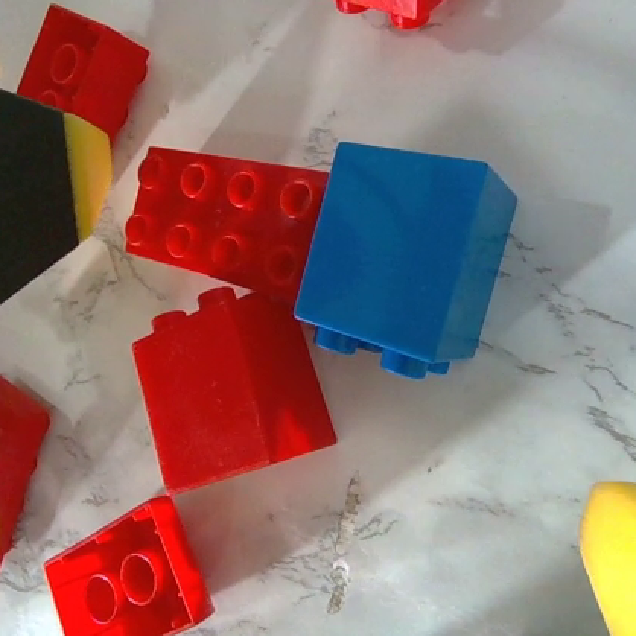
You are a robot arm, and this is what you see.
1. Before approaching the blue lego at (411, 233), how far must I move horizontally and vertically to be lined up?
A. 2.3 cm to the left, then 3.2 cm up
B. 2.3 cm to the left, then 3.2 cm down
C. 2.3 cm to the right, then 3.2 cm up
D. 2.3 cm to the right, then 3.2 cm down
C
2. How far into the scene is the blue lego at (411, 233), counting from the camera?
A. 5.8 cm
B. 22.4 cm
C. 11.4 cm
C
